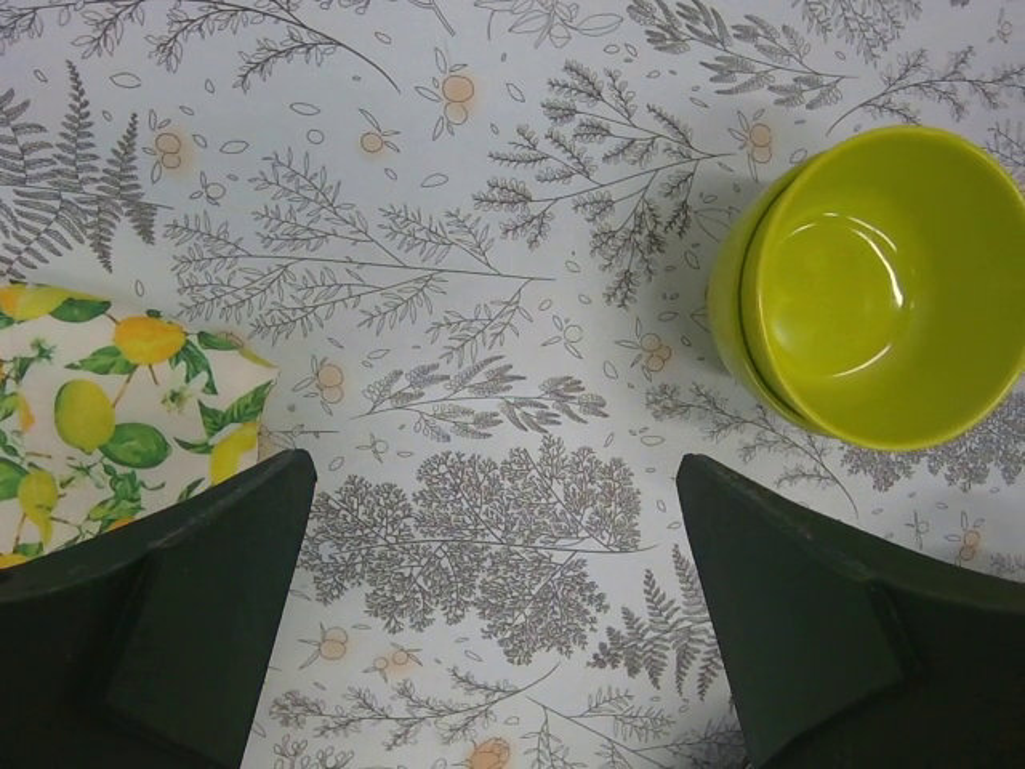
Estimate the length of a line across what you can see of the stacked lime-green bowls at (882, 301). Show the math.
True size ~ 11.1 cm
Opposite edges: (882, 130), (882, 450)
Apparent size = 450 - 130 = 320 px
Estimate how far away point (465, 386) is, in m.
0.274
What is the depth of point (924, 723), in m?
0.067
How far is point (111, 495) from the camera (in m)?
0.224
